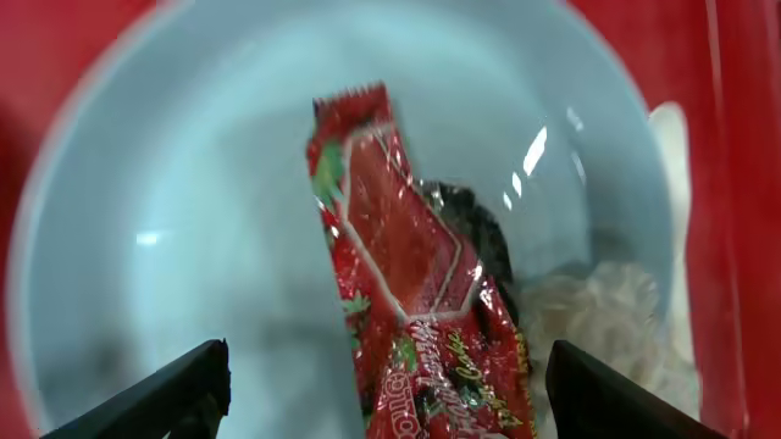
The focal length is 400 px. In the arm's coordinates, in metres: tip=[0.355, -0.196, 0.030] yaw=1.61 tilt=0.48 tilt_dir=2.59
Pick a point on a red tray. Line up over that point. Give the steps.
Red tray: at (698, 49)
Going straight down, the gripper lands at: (369, 334)
Offset right in the picture ≈ 0.141 m
Offset up in the picture ≈ 0.101 m
Picture right, in the arm's axes = (cos(yaw), sin(yaw)) = (cos(1.61), sin(1.61)) = (-0.039, 0.999)
Picture up, in the arm's axes = (-sin(yaw), cos(yaw)) = (-0.999, -0.039)
Move = offset right * picture right + offset up * picture up = 0.141 * (-0.039, 0.999) + 0.101 * (-0.999, -0.039) = (-0.106, 0.137) m
New position = tip + move = (0.355, -0.196) + (-0.106, 0.137) = (0.249, -0.059) m
Length of the move = sqrt((-0.106)^2 + 0.137^2) = 0.173 m
Lined up already (within 0.02 m)? 0.173 >= 0.02, so no
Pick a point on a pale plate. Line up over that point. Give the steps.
Pale plate: at (169, 254)
Going straight down, the gripper lands at: (369, 334)
Offset right in the picture ≈ -0.055 m
Offset up in the picture ≈ 0.023 m
Picture right, in the arm's axes = (cos(yaw), sin(yaw)) = (cos(1.61), sin(1.61)) = (-0.039, 0.999)
Picture up, in the arm's axes = (-sin(yaw), cos(yaw)) = (-0.999, -0.039)
Move = offset right * picture right + offset up * picture up = -0.055 * (-0.039, 0.999) + 0.023 * (-0.999, -0.039) = (-0.021, -0.056) m
New position = tip + move = (0.355, -0.196) + (-0.021, -0.056) = (0.334, -0.252) m
Length of the move = sqrt((-0.021)^2 + (-0.056)^2) = 0.060 m
Lined up already (within 0.02 m)? 0.060 >= 0.02, so no
